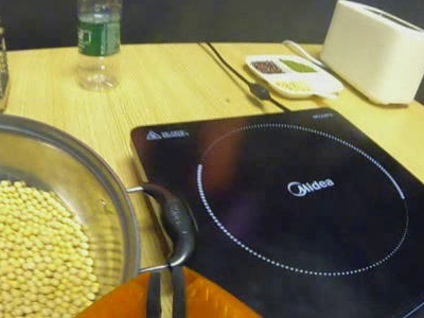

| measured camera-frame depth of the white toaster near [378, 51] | 0.489 m. |
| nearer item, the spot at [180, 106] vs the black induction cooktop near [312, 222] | The black induction cooktop near [312, 222]. |
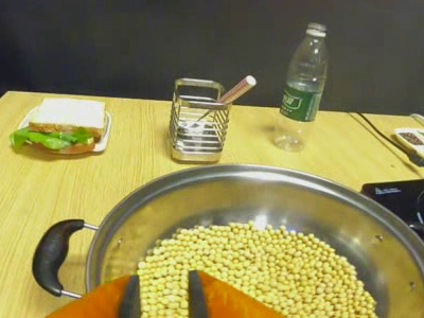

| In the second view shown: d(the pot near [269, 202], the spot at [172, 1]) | 0.540 m. |
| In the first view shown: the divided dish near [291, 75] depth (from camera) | 0.544 m. |
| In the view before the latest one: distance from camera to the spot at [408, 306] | 0.197 m. |
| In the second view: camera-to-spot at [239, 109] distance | 0.712 m. |
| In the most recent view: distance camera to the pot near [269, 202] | 0.356 m. |
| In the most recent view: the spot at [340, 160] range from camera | 0.561 m. |
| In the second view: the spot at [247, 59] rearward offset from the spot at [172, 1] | 0.112 m. |
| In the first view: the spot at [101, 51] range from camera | 0.427 m. |
